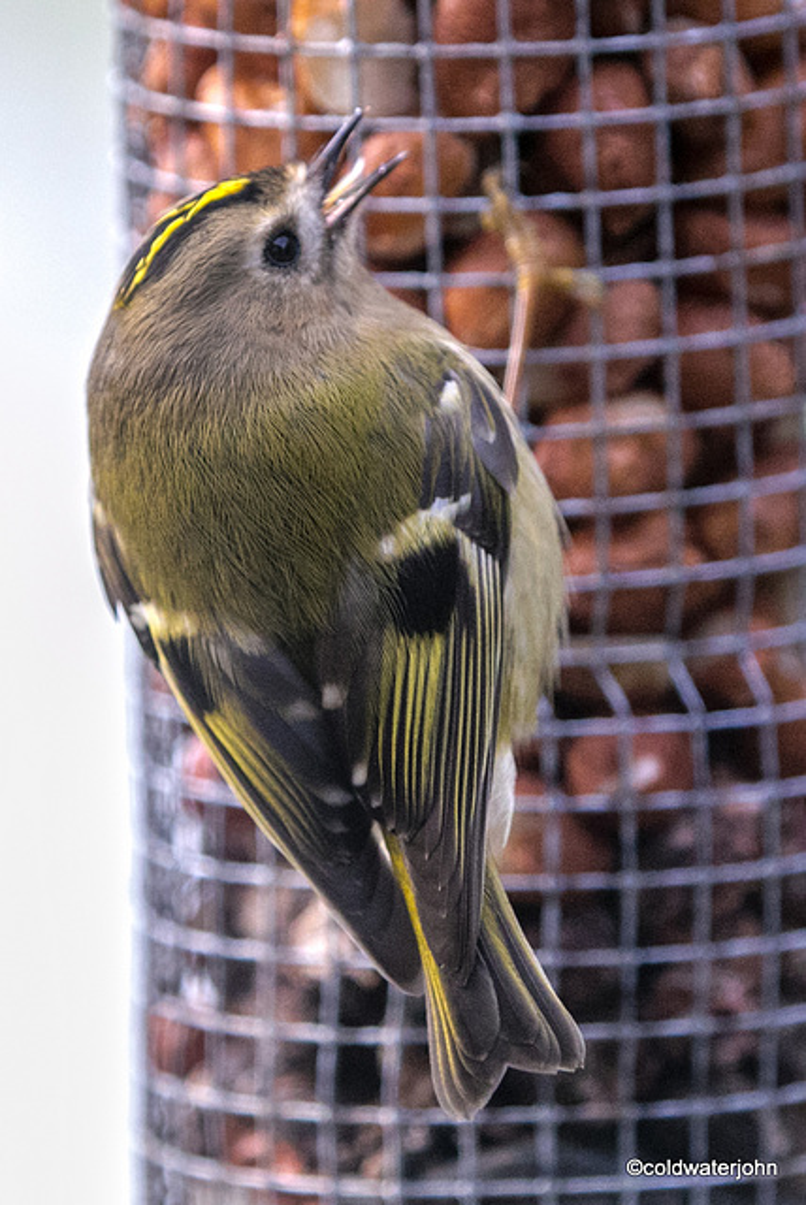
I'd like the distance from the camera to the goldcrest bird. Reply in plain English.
The camera is 252 mm from the goldcrest bird.
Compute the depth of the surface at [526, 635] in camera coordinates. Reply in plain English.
Approximately 265 mm.
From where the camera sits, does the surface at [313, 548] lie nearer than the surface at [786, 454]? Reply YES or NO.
YES
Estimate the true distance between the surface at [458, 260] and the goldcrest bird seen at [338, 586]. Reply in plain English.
My estimate is 52 mm.
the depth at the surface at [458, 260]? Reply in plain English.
About 292 mm from the camera.
